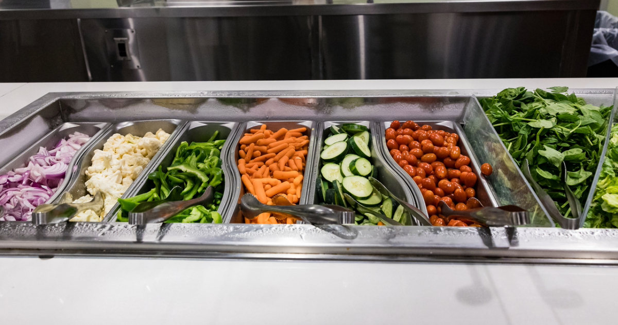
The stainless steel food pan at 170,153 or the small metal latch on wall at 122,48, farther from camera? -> small metal latch on wall
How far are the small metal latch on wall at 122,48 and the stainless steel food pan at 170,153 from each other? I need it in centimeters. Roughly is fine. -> 133
